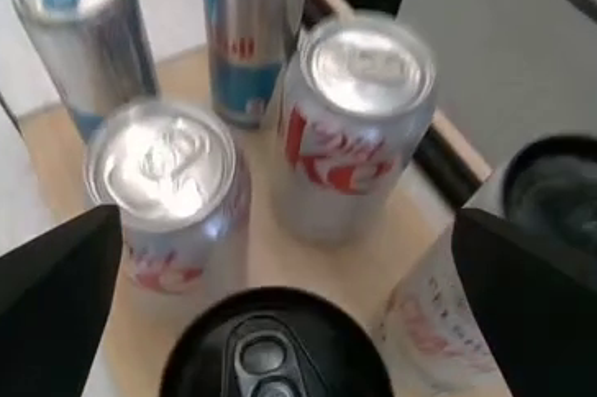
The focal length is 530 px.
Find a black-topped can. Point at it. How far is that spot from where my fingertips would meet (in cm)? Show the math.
Where the fingertips would meet: pixel (293, 228), depth: about 10.9 cm
Black-topped can: pixel (276, 358), depth: about 12.1 cm
Forward = object depth - fingertip depth = 12.1 - 10.9 = 1.2 cm
Right of the fingertips: about -0.3 cm
Down from the fingertips: about 3.2 cm
Distance = sqrt(forward^2 + right^2 + down^2) = sqrt(1.2^2 + (-0.3)^2 + 3.2^2) = 3.4 cm
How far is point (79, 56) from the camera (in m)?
0.235
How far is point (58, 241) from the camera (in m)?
0.084
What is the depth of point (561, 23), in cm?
169.7
